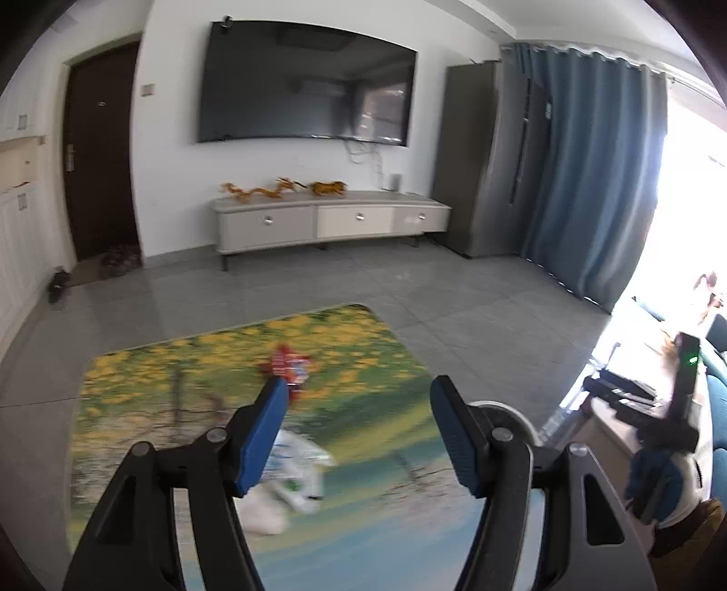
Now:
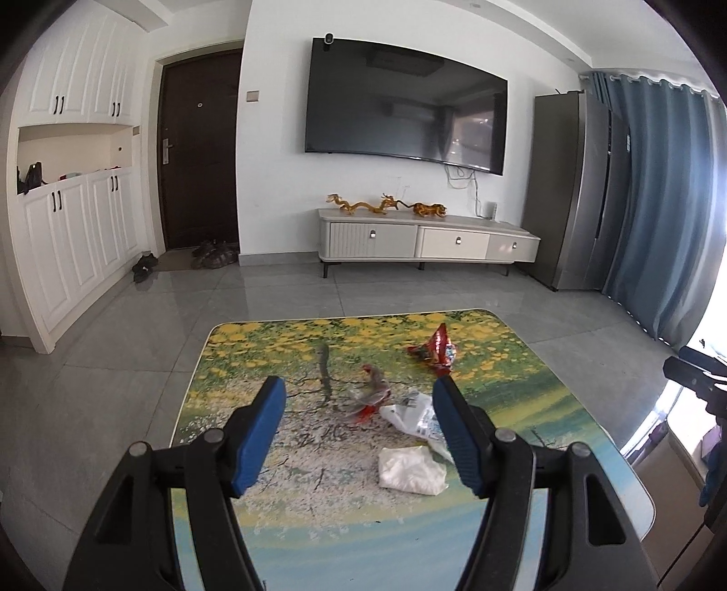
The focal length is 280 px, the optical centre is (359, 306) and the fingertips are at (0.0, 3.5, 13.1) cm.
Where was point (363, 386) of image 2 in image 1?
[206, 415]
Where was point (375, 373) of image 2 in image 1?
[216, 401]
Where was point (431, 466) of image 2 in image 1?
[270, 505]
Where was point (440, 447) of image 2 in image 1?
[276, 485]
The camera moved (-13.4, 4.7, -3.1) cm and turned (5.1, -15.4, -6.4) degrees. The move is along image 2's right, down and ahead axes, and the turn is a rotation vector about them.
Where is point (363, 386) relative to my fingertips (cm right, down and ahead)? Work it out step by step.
Same point in image 1: (206, 415)
Lens distortion: too large to triangulate
Estimated depth ≈ 37.9 cm
Right of the camera ≈ 0.5 cm
Down from the camera ≈ 11.0 cm
Offset = (right, down, depth) - fingertips = (0.5, 11.0, 37.9) - (0.0, 3.5, 13.1) = (0.5, 7.5, 24.8) cm
Would the fingertips close on that exact spot? no
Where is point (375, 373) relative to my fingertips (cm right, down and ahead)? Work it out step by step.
Same point in image 1: (216, 401)
Lens distortion: too large to triangulate
Estimated depth ≈ 37.4 cm
Right of the camera ≈ 2.1 cm
Down from the camera ≈ 9.1 cm
Offset = (right, down, depth) - fingertips = (2.1, 9.1, 37.4) - (0.0, 3.5, 13.1) = (2.1, 5.6, 24.3) cm
Would the fingertips close on that exact spot? no
